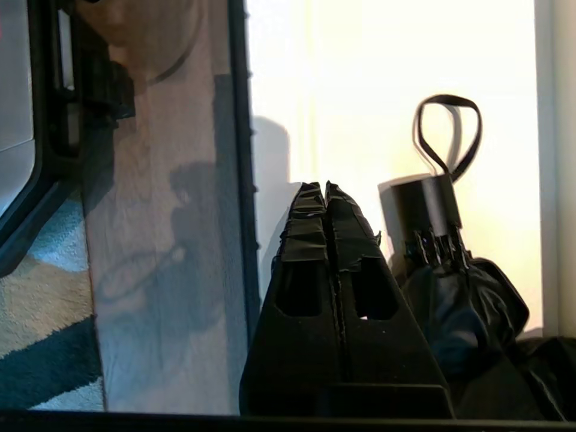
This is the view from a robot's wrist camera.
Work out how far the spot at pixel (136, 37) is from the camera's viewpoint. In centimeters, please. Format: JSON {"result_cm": 53.6}
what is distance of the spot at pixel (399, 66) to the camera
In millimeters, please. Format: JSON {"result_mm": 270}
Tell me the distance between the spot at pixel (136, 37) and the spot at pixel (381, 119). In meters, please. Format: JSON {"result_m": 0.425}
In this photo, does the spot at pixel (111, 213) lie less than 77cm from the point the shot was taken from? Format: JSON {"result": true}
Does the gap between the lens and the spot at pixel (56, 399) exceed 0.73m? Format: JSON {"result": false}
